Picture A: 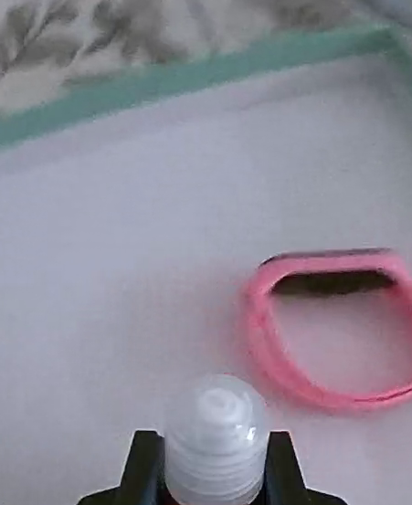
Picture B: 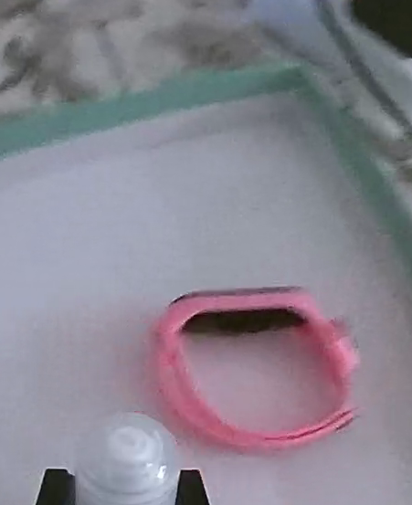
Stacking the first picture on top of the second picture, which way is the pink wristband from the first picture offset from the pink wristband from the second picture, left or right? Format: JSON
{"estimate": "right"}
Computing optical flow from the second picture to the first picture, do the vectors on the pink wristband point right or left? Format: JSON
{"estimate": "right"}
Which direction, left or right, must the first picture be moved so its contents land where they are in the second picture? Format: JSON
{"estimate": "left"}
